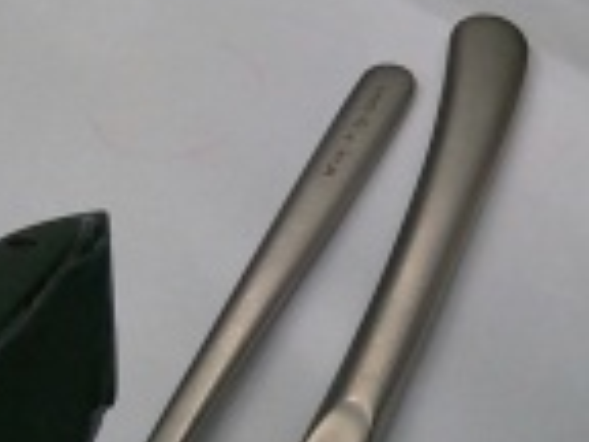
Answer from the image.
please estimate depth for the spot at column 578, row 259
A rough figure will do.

16 centimeters

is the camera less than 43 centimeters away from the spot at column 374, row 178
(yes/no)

yes

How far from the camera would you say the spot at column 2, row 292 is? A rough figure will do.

8 centimeters

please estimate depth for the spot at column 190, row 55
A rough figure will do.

21 centimeters

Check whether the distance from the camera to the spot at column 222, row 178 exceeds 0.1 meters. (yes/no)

yes

